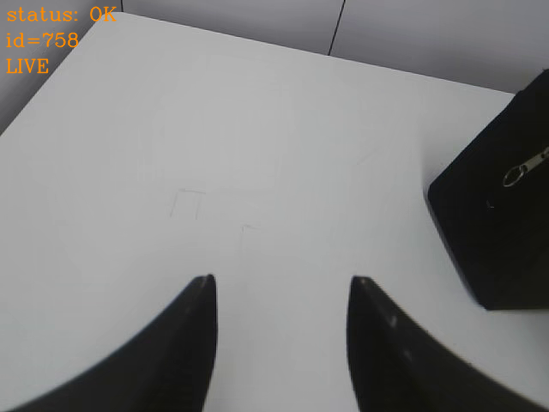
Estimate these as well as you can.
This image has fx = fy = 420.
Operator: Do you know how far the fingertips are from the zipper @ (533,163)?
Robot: The gap is 30 centimeters.
